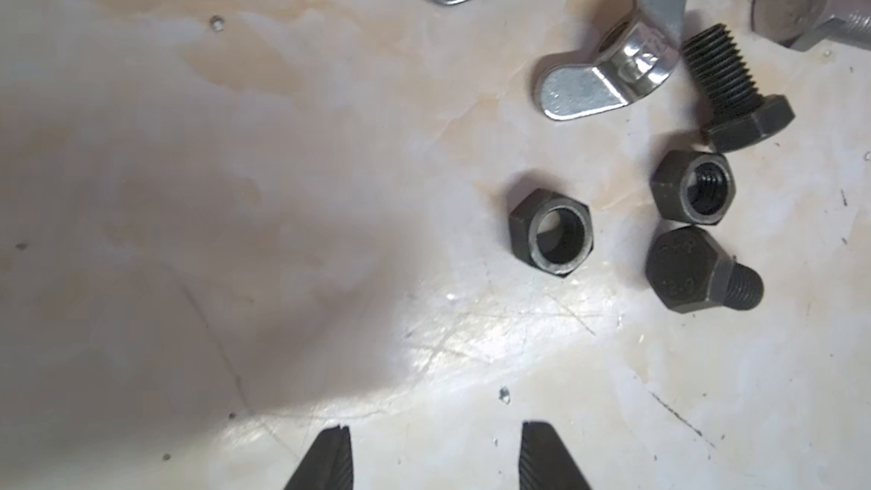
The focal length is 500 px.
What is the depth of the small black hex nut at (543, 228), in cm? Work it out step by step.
True span ≈ 2.4 cm
Endpoints: (509, 215), (591, 248)
Span in pixels = √((591 − 509)² + (248 − 215)²) = 88 px
Depth = focal length × true span / span in pixels = 500 × 2.4 / 88 = 13.6 cm
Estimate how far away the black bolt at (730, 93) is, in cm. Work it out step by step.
True span ≈ 3.3 cm
Endpoints: (693, 37), (761, 140)
Span in pixels = √((761 − 693)² + (140 − 37)²) = 123 px
Depth = focal length × true span / span in pixels = 500 × 3.3 / 123 = 13.4 cm
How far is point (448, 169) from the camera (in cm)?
13.7
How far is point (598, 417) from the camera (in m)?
0.155
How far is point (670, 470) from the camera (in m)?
0.163
